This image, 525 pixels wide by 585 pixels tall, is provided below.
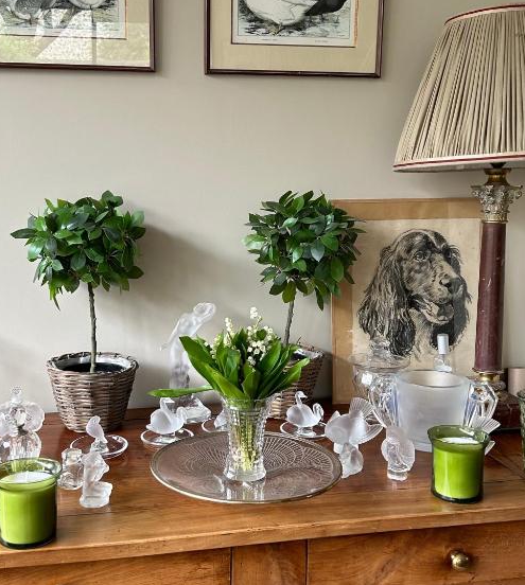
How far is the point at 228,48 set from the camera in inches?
57.4

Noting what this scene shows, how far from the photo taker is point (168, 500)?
112cm

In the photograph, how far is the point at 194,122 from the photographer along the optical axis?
58.5 inches

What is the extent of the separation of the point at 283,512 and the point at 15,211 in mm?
885

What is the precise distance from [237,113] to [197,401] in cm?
67

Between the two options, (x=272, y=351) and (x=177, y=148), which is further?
(x=177, y=148)

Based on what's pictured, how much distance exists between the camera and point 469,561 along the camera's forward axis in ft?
3.77

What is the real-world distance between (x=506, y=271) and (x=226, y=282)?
28.6 inches

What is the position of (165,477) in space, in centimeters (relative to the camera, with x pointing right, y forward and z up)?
(-17, 116, -33)

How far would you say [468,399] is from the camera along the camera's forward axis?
1352 mm

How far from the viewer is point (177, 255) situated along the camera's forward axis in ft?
5.04

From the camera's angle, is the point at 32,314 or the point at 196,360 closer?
the point at 196,360

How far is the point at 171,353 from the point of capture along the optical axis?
1.47 metres

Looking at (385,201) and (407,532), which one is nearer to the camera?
(407,532)

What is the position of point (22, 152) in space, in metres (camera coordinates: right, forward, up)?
(-0.54, 1.42, 0.32)

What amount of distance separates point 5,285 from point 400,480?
0.95 metres

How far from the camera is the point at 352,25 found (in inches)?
59.2

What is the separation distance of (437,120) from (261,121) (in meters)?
0.42

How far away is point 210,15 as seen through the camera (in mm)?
1434

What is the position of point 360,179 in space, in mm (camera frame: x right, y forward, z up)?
(242, 1590, 281)

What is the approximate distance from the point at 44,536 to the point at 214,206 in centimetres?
82
